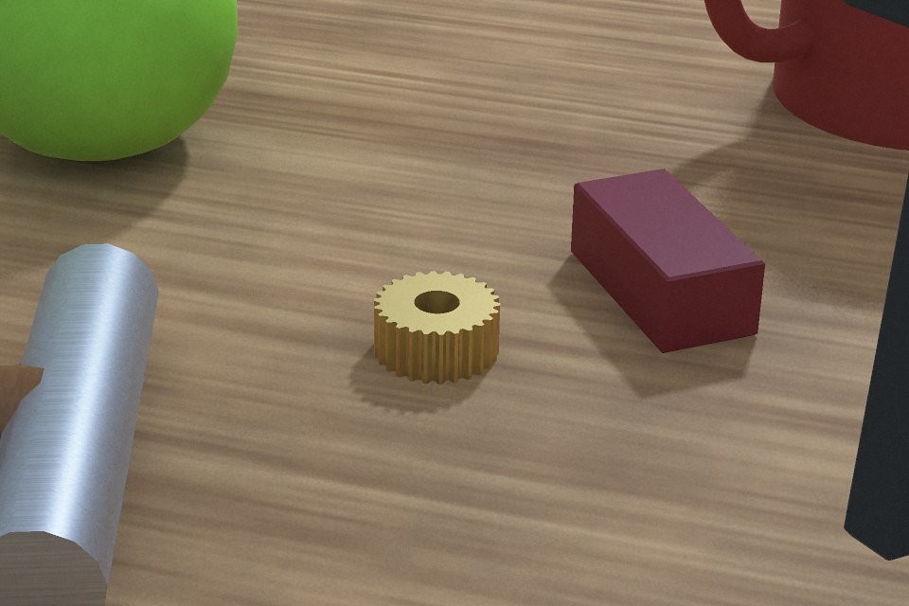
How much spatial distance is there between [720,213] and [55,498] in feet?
0.741

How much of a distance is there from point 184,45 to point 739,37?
15.7 centimetres

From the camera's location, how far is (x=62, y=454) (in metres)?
0.379

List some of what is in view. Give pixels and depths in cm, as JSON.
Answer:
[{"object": "block", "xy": [667, 259], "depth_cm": 46.1}]

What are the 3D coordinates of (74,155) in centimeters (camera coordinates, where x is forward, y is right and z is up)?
(53.0, -10.3, 4.0)

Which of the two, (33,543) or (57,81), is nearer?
(33,543)

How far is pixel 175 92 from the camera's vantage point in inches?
20.47

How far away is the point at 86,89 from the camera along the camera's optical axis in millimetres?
507

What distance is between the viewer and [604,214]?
482mm

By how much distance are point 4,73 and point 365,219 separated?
10.2 centimetres

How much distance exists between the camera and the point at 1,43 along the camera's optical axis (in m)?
0.505

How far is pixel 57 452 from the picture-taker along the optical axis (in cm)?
37.9

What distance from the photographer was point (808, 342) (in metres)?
0.470

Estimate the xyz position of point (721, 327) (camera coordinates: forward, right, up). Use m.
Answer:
(0.466, 0.064, -0.006)

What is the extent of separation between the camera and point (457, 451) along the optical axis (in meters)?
0.428

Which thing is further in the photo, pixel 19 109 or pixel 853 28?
pixel 853 28

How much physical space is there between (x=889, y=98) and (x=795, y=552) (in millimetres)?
200

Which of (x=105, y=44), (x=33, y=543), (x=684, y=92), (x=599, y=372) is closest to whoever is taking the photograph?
(x=33, y=543)
